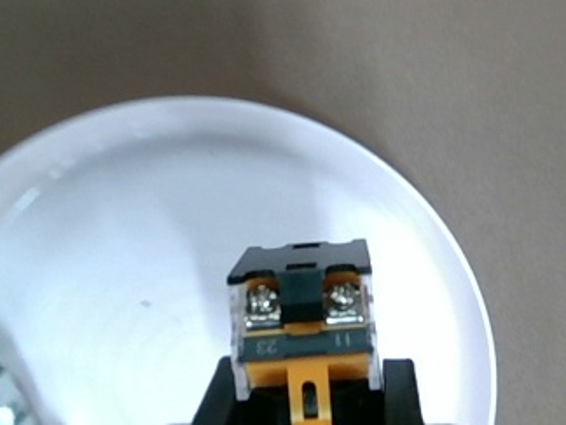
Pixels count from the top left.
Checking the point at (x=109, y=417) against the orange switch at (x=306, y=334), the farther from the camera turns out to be the point at (x=109, y=417).
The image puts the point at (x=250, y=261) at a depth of 14.3 centimetres.
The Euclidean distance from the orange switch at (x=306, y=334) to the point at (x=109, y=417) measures 12.1 centimetres.
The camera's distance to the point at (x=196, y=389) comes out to 22.8 centimetres.
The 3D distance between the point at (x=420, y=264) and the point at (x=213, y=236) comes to 6.6 centimetres.
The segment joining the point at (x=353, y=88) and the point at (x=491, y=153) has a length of 5.1 centimetres.
